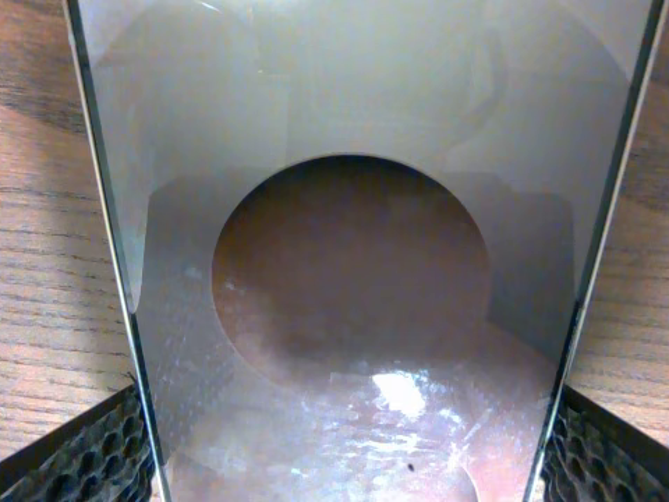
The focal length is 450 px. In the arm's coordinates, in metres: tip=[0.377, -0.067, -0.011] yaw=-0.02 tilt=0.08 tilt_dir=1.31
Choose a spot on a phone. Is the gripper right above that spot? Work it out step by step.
Phone: at (364, 279)
Going straight down, the gripper lands at: (334, 411)
Error right in the image ≈ 0.004 m
Error up in the image ≈ 0.031 m
Image right, in the arm's axes = (cos(yaw), sin(yaw)) = (cos(-0.02), sin(-0.02)) = (1.000, -0.020)
Image up, in the arm's axes = (-sin(yaw), cos(yaw)) = (0.020, 1.000)
Move = error right · image right + error up · image up = 0.004 · (1.000, -0.020) + 0.031 · (0.020, 1.000) = (0.005, 0.031) m
New position = tip + move = (0.377, -0.067) + (0.005, 0.031) = (0.382, -0.036) m
Distance to move = √(0.005² + 0.031²) = 0.031 m
Lined up (within 0.02 m)? 0.031 ≥ 0.02, so no
